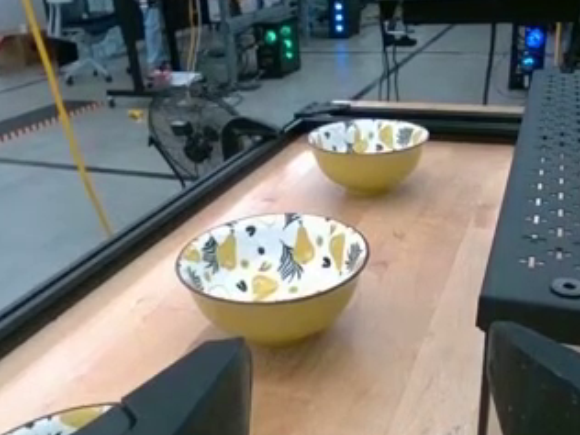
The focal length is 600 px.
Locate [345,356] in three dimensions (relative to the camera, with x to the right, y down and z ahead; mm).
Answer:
(36, 88, 370)

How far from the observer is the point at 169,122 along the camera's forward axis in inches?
101.13

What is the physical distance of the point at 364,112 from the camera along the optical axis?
0.814 metres

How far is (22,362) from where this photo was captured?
1.289ft

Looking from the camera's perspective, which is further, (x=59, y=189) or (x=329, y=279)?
(x=59, y=189)

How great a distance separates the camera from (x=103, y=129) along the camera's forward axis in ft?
13.293

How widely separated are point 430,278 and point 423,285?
0.038 feet

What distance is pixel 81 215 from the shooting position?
2768 millimetres

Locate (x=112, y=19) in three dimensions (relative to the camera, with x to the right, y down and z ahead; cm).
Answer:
(-150.3, -168.3, 515.5)

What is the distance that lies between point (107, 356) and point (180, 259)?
8.1 centimetres

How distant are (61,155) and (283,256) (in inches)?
137.11

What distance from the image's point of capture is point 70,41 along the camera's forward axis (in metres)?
5.404

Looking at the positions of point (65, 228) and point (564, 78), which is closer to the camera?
point (564, 78)

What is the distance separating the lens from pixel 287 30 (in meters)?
4.991

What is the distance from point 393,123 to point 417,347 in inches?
13.07

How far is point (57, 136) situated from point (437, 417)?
402.1 cm

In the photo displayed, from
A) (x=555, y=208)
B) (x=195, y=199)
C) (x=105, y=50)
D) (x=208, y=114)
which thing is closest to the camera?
(x=555, y=208)

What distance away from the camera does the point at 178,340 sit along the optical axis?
402mm

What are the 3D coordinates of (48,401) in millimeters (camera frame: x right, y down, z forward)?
(-145, 110, 356)

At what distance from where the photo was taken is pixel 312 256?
42.6 centimetres

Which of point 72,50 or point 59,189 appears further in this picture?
point 72,50

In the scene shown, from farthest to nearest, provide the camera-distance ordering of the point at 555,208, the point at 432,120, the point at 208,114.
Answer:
the point at 208,114 > the point at 432,120 > the point at 555,208
